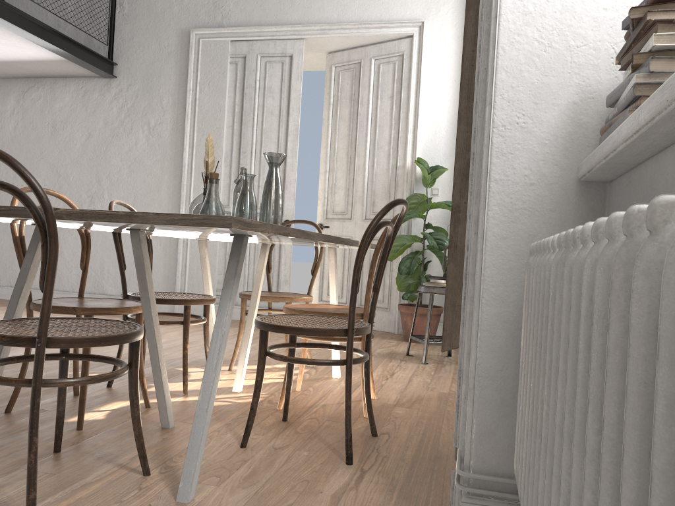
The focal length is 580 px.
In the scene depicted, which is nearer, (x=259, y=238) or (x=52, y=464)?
(x=52, y=464)

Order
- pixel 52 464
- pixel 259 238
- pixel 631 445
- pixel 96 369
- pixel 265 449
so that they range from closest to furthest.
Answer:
pixel 631 445, pixel 52 464, pixel 265 449, pixel 259 238, pixel 96 369

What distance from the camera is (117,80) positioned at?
245 inches

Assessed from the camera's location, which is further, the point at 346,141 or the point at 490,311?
the point at 346,141

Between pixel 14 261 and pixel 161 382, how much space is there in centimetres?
525

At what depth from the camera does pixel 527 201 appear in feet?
4.60

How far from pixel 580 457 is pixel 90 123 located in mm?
6618

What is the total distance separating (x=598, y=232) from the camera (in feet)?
1.86

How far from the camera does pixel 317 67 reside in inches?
262

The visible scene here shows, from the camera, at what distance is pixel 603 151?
3.59 ft

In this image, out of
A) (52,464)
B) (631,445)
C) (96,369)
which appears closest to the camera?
(631,445)

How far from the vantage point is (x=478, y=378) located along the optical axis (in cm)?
142

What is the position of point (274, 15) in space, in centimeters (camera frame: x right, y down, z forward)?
(-63, -241, 581)

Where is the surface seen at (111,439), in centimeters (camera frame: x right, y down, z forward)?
(-80, 65, 208)

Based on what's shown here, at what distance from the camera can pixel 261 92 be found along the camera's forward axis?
5.88 m

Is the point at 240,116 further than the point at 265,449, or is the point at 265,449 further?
the point at 240,116

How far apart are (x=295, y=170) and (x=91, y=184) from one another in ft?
7.50

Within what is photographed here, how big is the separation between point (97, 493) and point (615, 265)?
5.26 feet

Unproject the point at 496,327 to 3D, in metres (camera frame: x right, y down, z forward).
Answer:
(0.38, 0.17, 1.42)

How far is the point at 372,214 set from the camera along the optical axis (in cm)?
574

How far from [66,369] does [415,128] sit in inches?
166

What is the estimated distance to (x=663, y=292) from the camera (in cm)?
33

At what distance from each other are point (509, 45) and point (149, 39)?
5.58m
